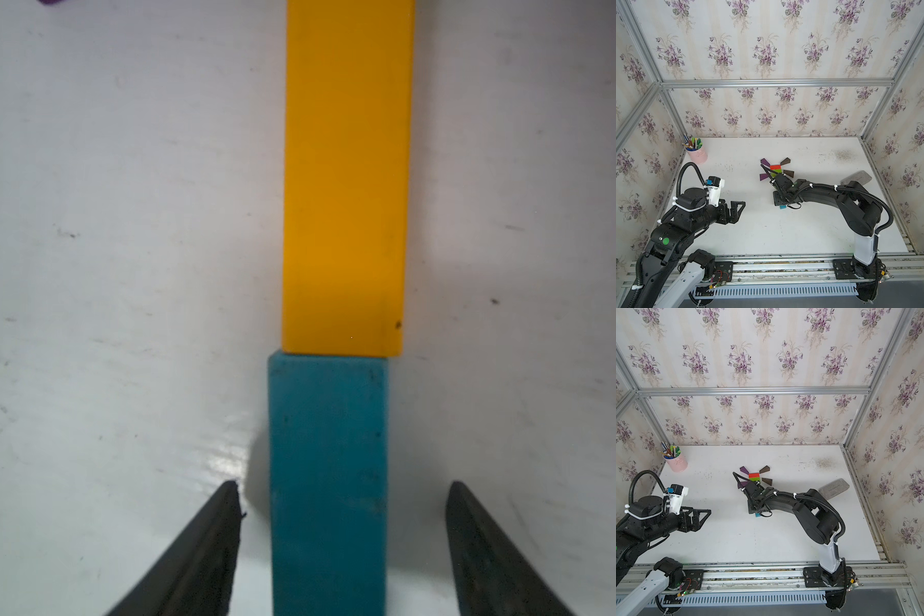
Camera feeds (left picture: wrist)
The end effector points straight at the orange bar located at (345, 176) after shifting 0.1 inches right and 3.1 inches up.
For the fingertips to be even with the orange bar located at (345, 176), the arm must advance 0.7 inches.
